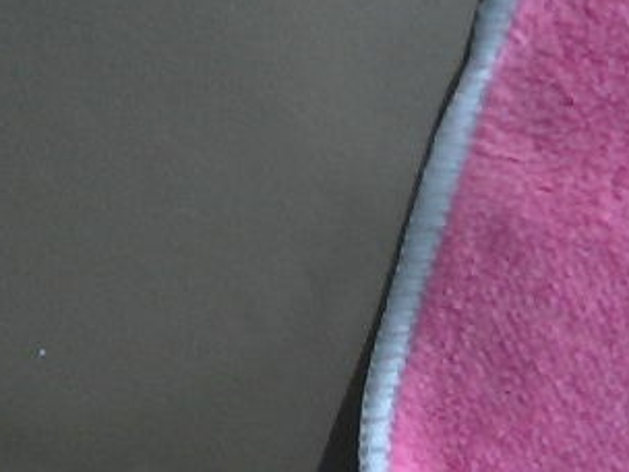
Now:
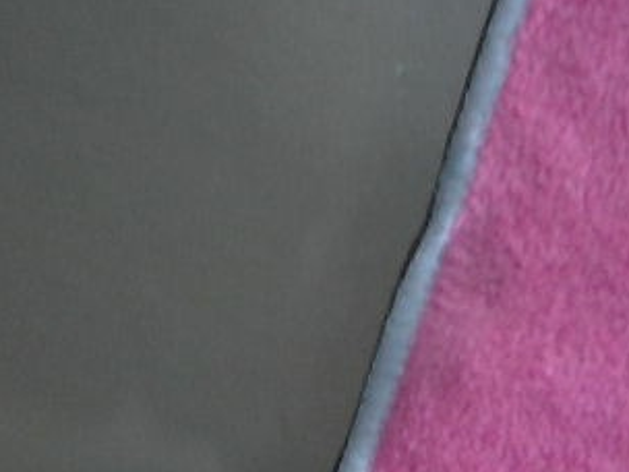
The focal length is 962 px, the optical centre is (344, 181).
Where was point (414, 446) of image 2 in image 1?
[460, 305]
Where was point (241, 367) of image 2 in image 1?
[270, 222]
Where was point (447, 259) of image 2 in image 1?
[490, 99]
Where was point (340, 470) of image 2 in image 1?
[378, 338]
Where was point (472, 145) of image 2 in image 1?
out of view
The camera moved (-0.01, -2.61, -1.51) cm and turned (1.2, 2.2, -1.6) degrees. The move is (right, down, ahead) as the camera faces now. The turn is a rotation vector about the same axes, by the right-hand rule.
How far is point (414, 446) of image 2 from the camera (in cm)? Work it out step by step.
Match in image 1: (460, 305)
Lens distortion: small
With the camera's turn undone = (460, 305) rotated by (-1.2, -2.2, 1.6) degrees = (419, 328)
Parallax in y = 328 - 446 = -118 px
Pixels from centre = 328 - 181 = 147 px
Depth = (focal length × move down - pixels from centre × move ahead) / parallax = (962 × (-2.61) - 147 × (-1.51)) / (-118) = (-2510.82 - (-221.97)) / (-118) = -2288.85 / (-118) = 19.4 cm
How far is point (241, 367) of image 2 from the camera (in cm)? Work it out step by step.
Match in image 1: (270, 222)
Lens distortion: small
With the camera's turn undone = (270, 222) rotated by (-1.2, -2.2, 1.6) degrees = (231, 240)
Parallax in y = 240 - 367 = -127 px
Pixels from centre = 240 - 181 = 59 px
Depth = (focal length × move down - pixels from centre × move ahead) / parallax = (962 × (-2.61) - 59 × (-1.51)) / (-127) = (-2510.82 - (-89.09)) / (-127) = -2421.73 / (-127) = 19.1 cm
